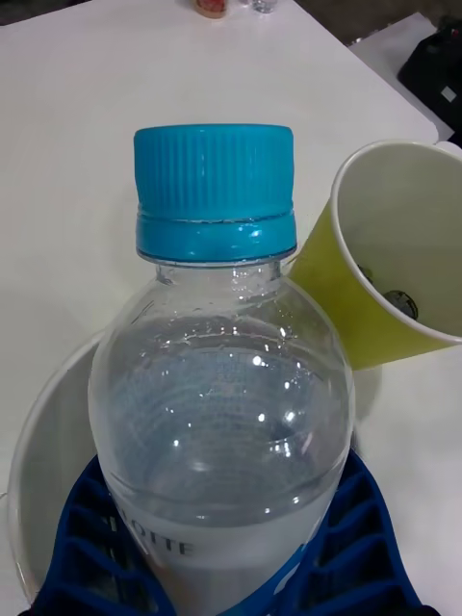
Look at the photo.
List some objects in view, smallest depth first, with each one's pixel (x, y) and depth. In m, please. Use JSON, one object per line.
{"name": "small dark round object", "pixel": [400, 300], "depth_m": 0.479}
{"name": "yellow-green paper cup", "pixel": [382, 259], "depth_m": 0.488}
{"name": "small dark round object", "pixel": [365, 271], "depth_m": 0.513}
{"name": "black bag", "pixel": [432, 73], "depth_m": 1.962}

